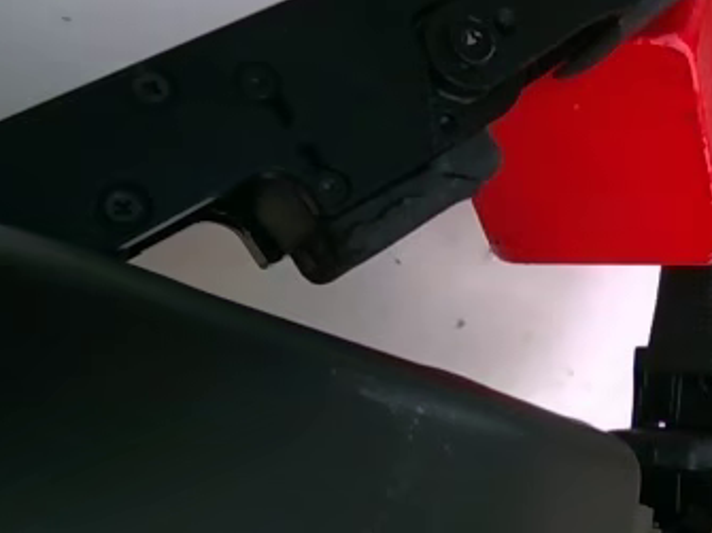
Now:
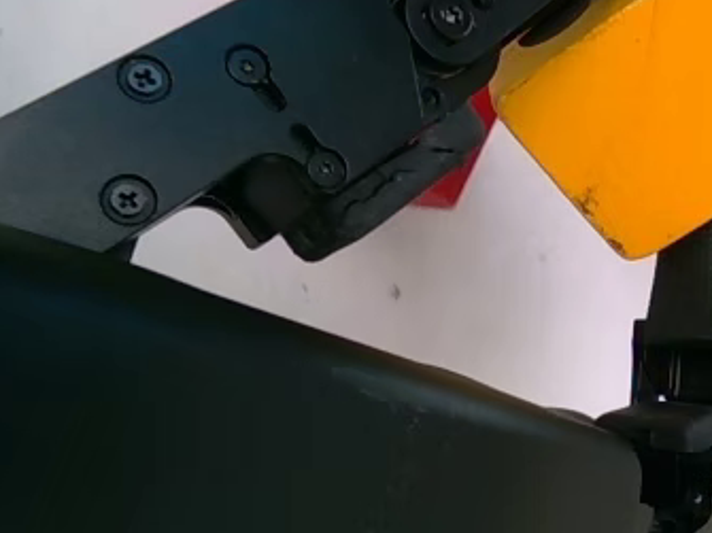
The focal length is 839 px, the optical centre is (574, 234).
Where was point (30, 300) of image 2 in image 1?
on the gripper
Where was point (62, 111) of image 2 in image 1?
on the gripper
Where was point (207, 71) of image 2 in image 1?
on the gripper
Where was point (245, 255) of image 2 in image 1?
hidden
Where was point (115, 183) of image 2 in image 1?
on the gripper
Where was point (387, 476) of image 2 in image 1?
on the gripper
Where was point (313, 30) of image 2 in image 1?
on the gripper
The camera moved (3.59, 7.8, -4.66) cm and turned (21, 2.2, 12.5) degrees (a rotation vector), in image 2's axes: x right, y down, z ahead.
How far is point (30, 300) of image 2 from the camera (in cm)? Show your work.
Match in image 1: it moves with the camera, so can't triangulate
Depth by eye ≈ 5.0 cm
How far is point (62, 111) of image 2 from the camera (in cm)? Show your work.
Match in image 1: it moves with the camera, so can't triangulate
Depth by eye ≈ 6.7 cm
